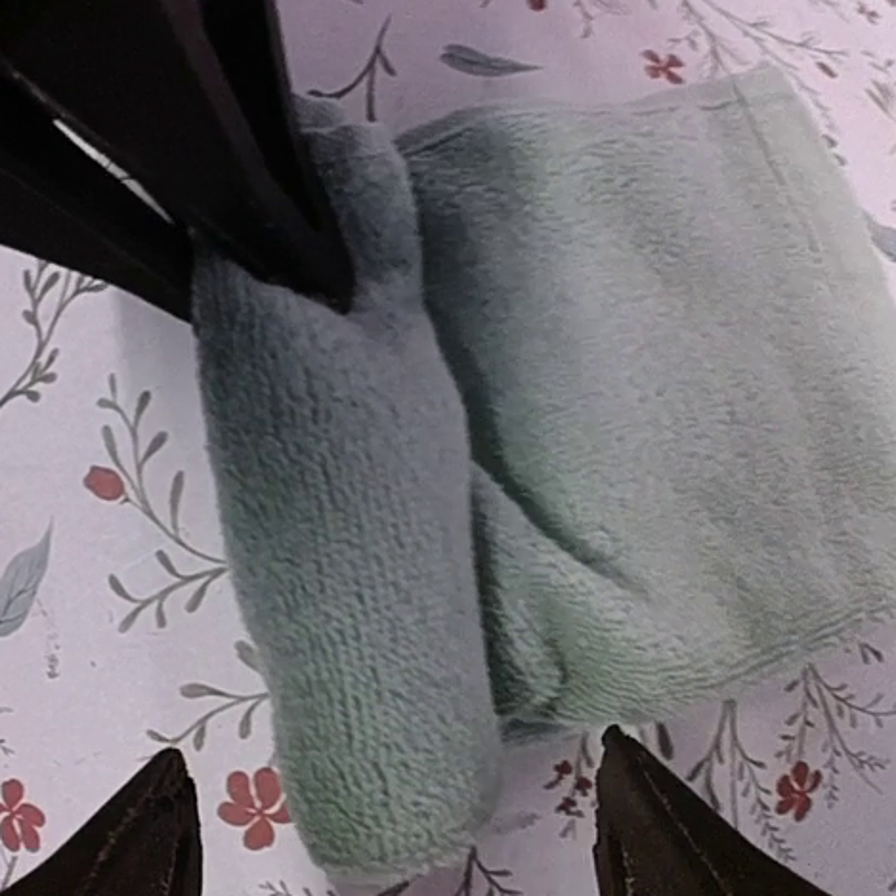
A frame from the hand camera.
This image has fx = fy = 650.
Input: How far would my fingertips travel in a straight line to get to the pale mint green towel at x=705, y=478? A rough figure will do. Use a full sentence.
Output: The distance separating the pale mint green towel at x=705, y=478 from the fingertips is 0.08 m.
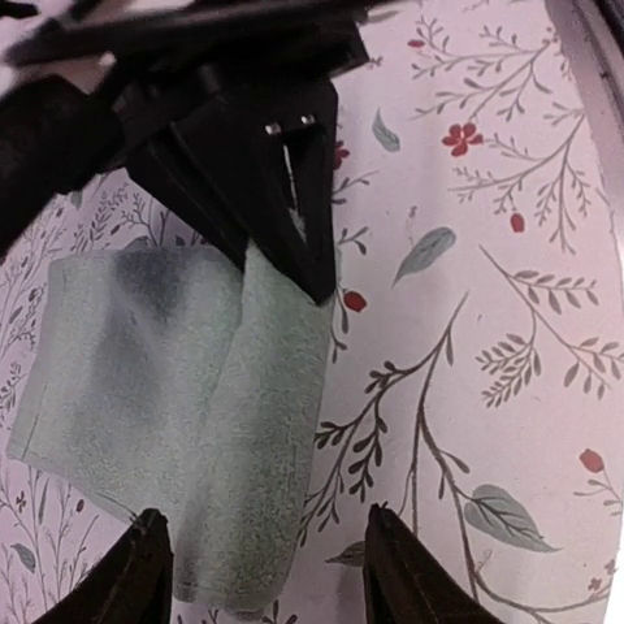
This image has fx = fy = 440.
Input: How far would my fingertips travel in a straight line to get to the towel at x=173, y=390? A rough figure will do. Use a full sentence.
Output: The distance separating the towel at x=173, y=390 from the fingertips is 0.10 m.
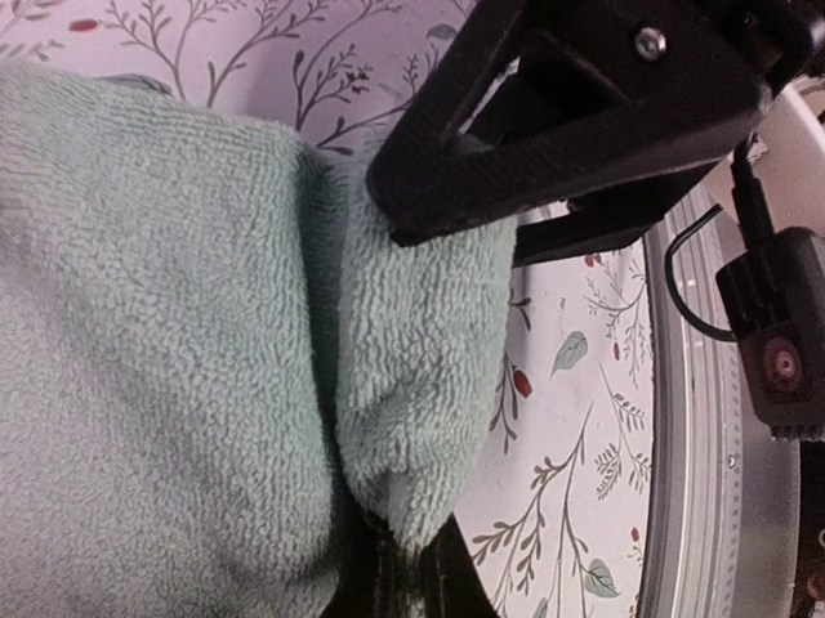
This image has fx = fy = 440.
Input: How far would my fingertips travel in a straight line to get to the green towel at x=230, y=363? A rough figure will do. Use a full sentence.
Output: The distance separating the green towel from the fingertips is 0.05 m.
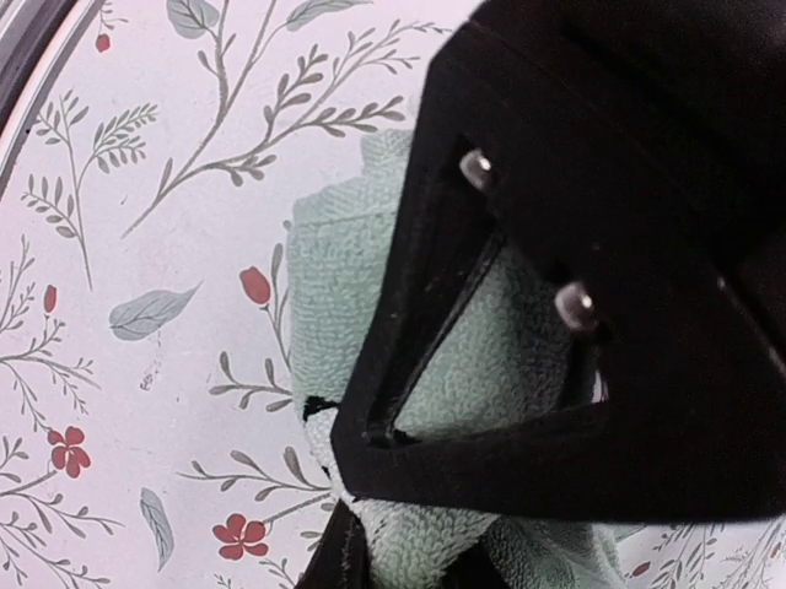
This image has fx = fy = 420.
Input: How far would my fingertips travel in a straight line to get to the green towel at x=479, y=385? A rough figure will do. Use a full sentence.
Output: The distance separating the green towel from the fingertips is 0.05 m.
